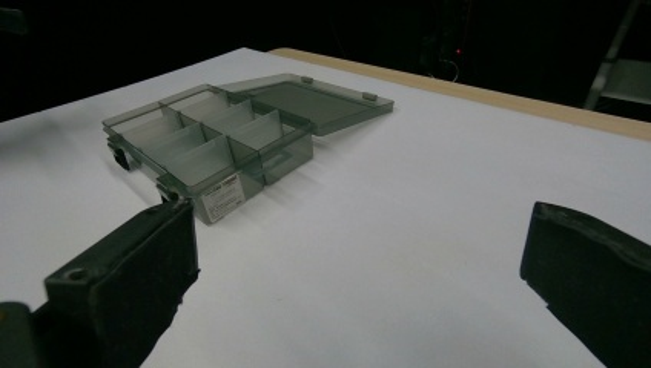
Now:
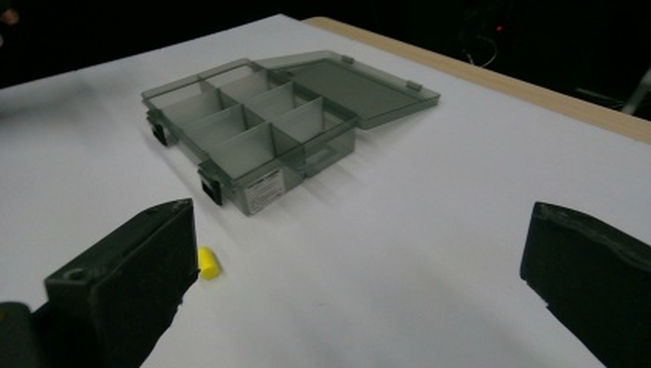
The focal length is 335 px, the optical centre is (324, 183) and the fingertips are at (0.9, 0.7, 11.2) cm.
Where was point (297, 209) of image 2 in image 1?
[258, 215]
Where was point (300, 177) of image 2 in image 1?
[259, 184]
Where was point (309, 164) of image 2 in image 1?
[264, 168]
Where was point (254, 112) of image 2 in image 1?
[212, 128]
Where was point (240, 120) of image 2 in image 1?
[200, 137]
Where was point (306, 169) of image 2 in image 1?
[262, 172]
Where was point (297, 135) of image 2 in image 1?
[253, 144]
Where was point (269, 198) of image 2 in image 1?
[229, 206]
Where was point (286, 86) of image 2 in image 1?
[244, 104]
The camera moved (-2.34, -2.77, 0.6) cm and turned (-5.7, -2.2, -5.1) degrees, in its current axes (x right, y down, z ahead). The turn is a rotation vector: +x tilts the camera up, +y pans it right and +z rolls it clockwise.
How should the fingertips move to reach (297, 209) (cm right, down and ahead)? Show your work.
In image 1: (258, 215)
Lens distortion: small
Without the rotation = (258, 215) rotated by (5.7, 2.2, 5.1) degrees = (270, 176)
Shift in y = 176 - 209 = -33 px
Pixels from centre = 176 - 183 = -7 px
Depth = (focal length * move down - pixels from centre * move ahead) / shift = (335 * (-2.77) - (-7) * 0.6) / (-33) = (-927.95 - (-4.2)) / (-33) = -923.75 / (-33) = 28.0 cm
Right of the camera = (x - centre x) * depth / focal length = (297 - 324) * 28.0 / 335 = -2.3 cm
Down from the camera = (y - centre y) * depth / focal length = (209 - 183) * 28.0 / 335 = 2.2 cm
Offset = (right, down, depth) - fingertips = (-2.3, 2.2, 28.0) - (0.9, 0.7, 11.2) = (-3.2, 1.5, 16.8) cm
Is that point where the fingertips would close? no
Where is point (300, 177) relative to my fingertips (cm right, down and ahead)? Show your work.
In image 1: (259, 184)
Lens distortion: small
Without the rotation = (259, 184) rotated by (5.7, 2.2, 5.1) degrees = (274, 145)
Shift in y = 145 - 177 = -32 px
Pixels from centre = 145 - 183 = -38 px
Depth = (focal length * move down - pixels from centre * move ahead) / shift = (335 * (-2.77) - (-38) * 0.6) / (-32) = (-927.95 - (-22.8)) / (-32) = -905.15 / (-32) = 28.3 cm
Right of the camera = (x - centre x) * depth / focal length = (300 - 324) * 28.3 / 335 = -2.0 cm
Down from the camera = (y - centre y) * depth / focal length = (177 - 183) * 28.3 / 335 = -0.5 cm
Offset = (right, down, depth) - fingertips = (-2.0, -0.5, 28.3) - (0.9, 0.7, 11.2) = (-2.9, -1.2, 17.1) cm
Is that point where the fingertips would close? no
